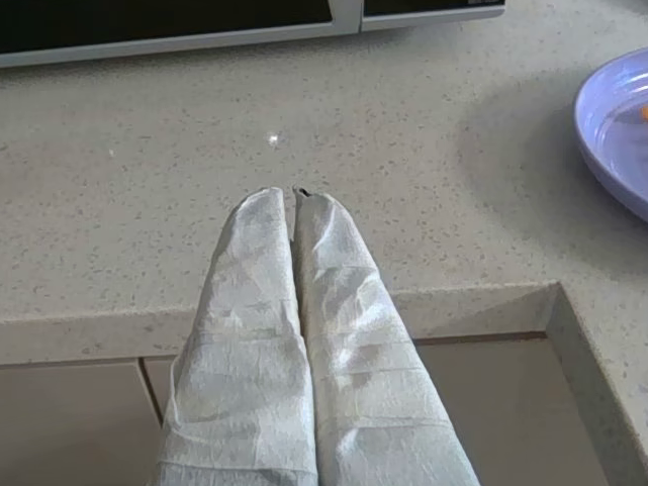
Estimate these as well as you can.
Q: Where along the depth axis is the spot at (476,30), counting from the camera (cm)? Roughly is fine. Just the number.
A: 48
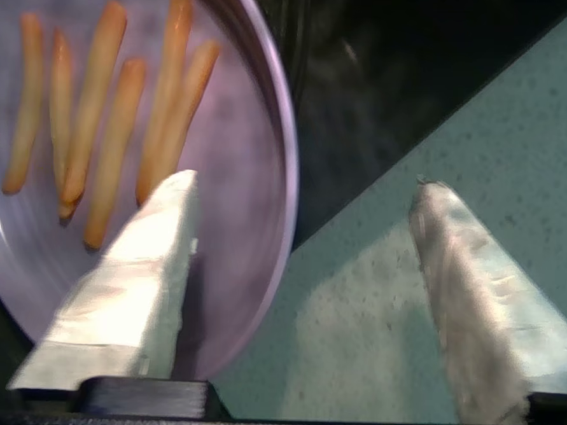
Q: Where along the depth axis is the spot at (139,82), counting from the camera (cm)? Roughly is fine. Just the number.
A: 17
